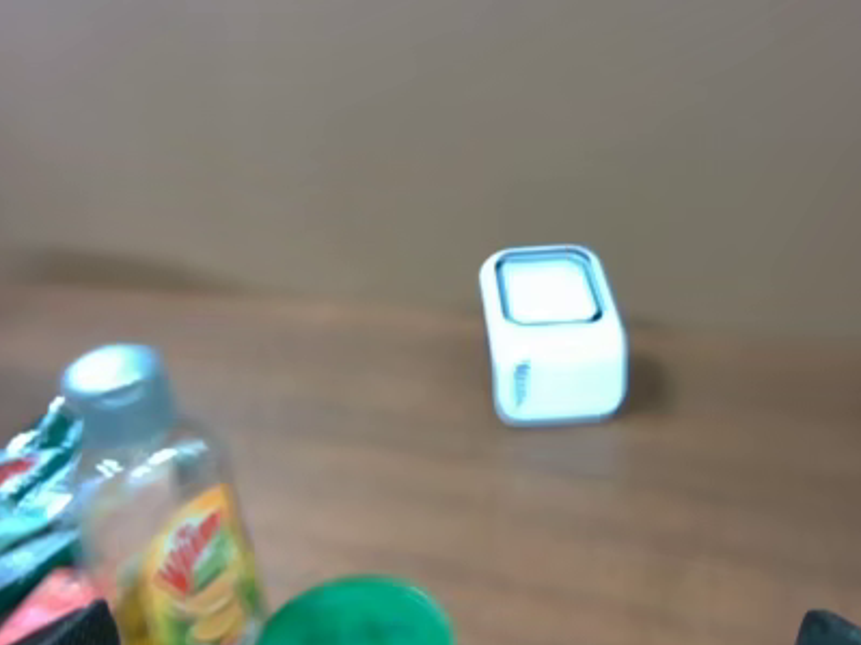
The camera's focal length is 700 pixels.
Tell me whether the bottle located at (167, 546) is left or right of the end effector. Reply in plain English.
Should be left.
6 cm forward along the gripper axis — would that still leave it short of the bottle located at (167, 546)?
yes
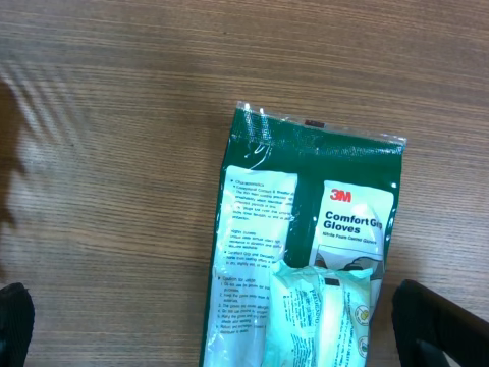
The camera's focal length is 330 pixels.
Tell me whether the green plastic glove package located at (312, 174) is left or right of the end effector. Reply in plain English.
Should be right.
30 cm forward along the gripper axis — would that still leave it short of the green plastic glove package located at (312, 174)?
no
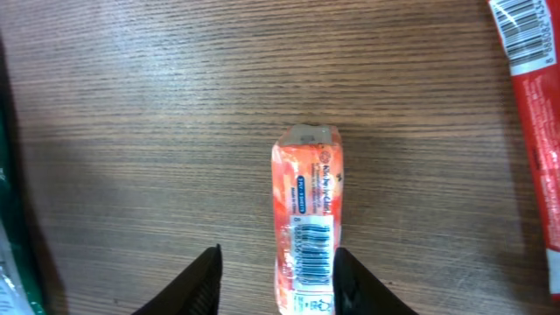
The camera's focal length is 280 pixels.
Tell me whether the thin red stick packet located at (526, 17) is left or right of the end effector. Reply in plain English.
Should be right.
2.7 cm forward along the gripper axis — would that still leave it short of the thin red stick packet located at (526, 17)?
yes
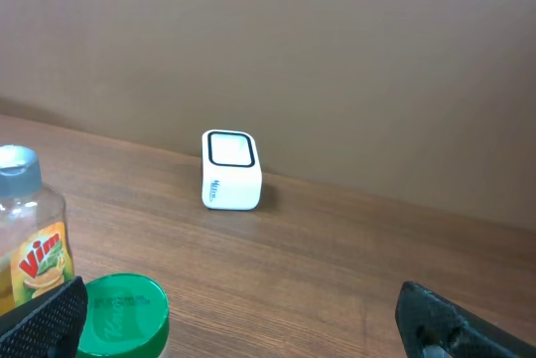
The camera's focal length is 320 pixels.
Tell me whether the bottle located at (21, 240) is left or right of the end effector. Reply in plain English.
Should be left.
7 cm forward along the gripper axis — would that still leave it short of the bottle located at (21, 240)?
yes
